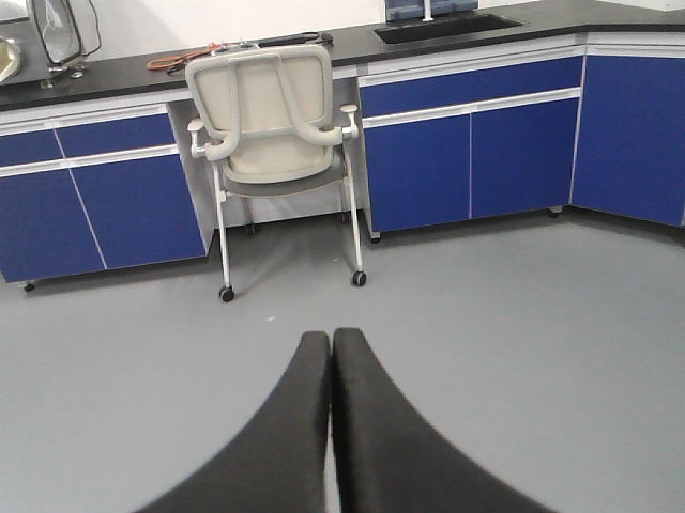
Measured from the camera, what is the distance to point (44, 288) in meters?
2.15

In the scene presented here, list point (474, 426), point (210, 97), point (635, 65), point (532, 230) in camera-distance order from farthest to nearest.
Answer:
1. point (532, 230)
2. point (635, 65)
3. point (210, 97)
4. point (474, 426)

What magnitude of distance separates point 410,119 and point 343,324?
76.3cm

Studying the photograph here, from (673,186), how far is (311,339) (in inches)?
81.99

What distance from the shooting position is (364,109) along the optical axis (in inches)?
72.61

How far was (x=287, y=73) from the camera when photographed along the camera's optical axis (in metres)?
1.54

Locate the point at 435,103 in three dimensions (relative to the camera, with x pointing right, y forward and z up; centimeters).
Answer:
(36.6, 185.3, 45.9)

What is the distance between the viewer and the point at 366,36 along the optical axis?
206.0 centimetres

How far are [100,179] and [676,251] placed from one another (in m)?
2.02

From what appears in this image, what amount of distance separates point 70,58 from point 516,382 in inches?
76.16

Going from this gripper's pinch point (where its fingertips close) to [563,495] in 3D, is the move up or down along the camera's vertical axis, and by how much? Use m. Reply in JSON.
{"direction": "down", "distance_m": 0.515}

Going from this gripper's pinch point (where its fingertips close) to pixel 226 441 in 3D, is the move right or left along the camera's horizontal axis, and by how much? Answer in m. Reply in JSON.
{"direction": "left", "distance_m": 0.261}

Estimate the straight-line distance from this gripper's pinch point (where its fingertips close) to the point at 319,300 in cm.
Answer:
172.4

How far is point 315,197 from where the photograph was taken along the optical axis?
235.8 centimetres

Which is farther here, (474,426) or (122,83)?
(122,83)

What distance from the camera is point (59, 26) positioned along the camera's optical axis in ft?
6.65

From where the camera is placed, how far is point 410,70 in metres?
1.79

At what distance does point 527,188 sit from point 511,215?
181 mm

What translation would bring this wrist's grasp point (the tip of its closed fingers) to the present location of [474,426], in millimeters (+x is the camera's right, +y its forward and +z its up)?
(348, 1161, -438)

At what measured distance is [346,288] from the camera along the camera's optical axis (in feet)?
6.17

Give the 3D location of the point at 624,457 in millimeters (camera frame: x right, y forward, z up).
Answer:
(643, 1162, -492)

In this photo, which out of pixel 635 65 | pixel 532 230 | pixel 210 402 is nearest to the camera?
pixel 210 402

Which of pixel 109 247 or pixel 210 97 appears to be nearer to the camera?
pixel 210 97

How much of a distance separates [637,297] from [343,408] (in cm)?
181.7

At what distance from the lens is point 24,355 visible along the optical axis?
176.8cm

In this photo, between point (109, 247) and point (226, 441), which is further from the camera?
point (109, 247)

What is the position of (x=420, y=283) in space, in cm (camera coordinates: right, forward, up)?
(31.3, 184.2, -17.5)
